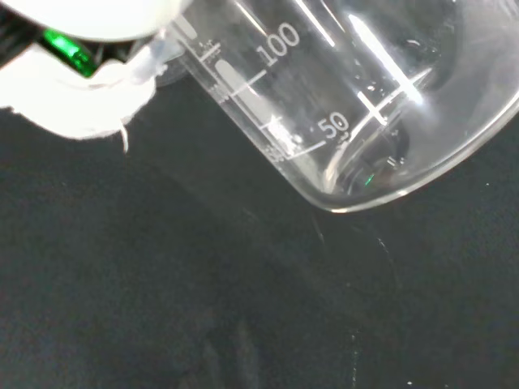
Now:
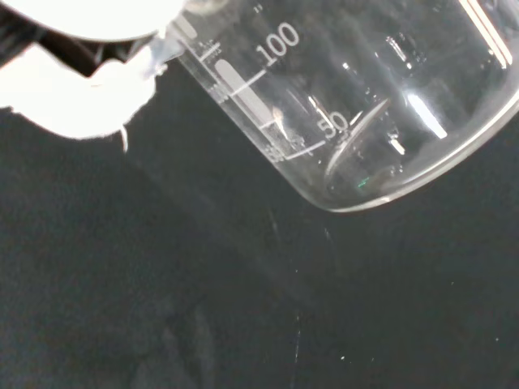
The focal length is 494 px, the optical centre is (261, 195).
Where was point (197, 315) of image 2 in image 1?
[240, 331]
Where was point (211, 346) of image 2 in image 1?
[256, 365]
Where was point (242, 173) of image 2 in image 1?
[282, 181]
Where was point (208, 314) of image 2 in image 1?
[252, 330]
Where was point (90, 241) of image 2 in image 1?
[128, 252]
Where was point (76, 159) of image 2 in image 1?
[114, 173]
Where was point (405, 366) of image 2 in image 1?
out of view
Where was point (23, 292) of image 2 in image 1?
[64, 304]
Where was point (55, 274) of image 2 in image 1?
[95, 286]
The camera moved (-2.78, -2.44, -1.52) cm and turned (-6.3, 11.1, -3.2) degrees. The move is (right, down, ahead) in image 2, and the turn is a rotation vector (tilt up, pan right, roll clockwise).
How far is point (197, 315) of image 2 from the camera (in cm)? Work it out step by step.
Same point in image 1: (240, 331)
Lens distortion: small
With the camera's turn undone = (240, 331) rotated by (6.3, -11.1, 3.2) degrees = (138, 273)
Disparity in x = 138 - 197 = -59 px
Pixels from centre = 138 - 261 = -123 px
Depth = (focal length × move right - pixels from centre × move ahead) / disparity = (494 × (-2.78) - (-123) × (-1.52)) / (-59) = (-1373.32 - 186.96) / (-59) = -1560.28 / (-59) = 26.4 cm
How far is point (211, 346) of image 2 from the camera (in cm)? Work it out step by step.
Same point in image 1: (256, 365)
Lens distortion: small
With the camera's turn undone = (256, 365) rotated by (6.3, -11.1, 3.2) degrees = (153, 306)
Disparity in x = 153 - 211 = -58 px
Pixels from centre = 153 - 261 = -108 px
Depth = (focal length × move right - pixels from centre × move ahead) / disparity = (494 × (-2.78) - (-108) × (-1.52)) / (-58) = (-1373.32 - 164.16) / (-58) = -1537.48 / (-58) = 26.5 cm
